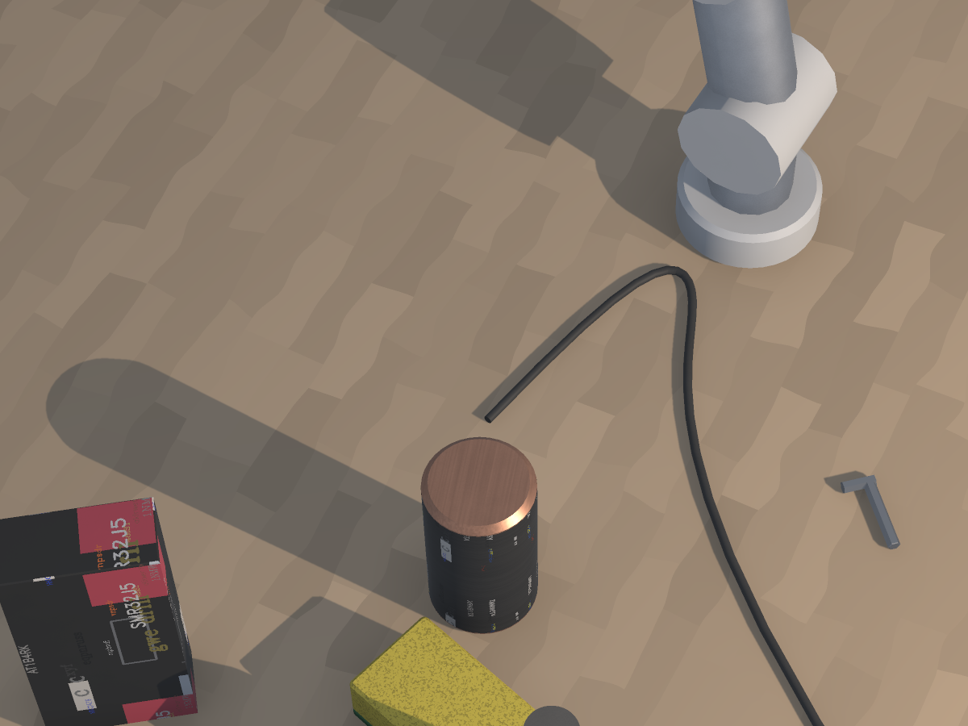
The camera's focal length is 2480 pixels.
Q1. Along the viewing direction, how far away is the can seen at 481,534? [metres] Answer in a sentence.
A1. It's 1.39 meters away.

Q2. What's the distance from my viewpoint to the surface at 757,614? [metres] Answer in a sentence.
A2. It's roughly 1.48 meters from the lens.

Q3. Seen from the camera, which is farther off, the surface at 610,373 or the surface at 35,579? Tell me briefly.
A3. The surface at 610,373, by depth.

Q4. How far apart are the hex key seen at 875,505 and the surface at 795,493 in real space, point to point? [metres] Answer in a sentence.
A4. My estimate is 0.05 meters.

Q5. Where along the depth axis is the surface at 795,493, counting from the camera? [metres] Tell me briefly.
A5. Somewhere near 1.54 meters.

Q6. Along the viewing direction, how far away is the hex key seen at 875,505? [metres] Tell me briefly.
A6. 1.52 meters, roughly.

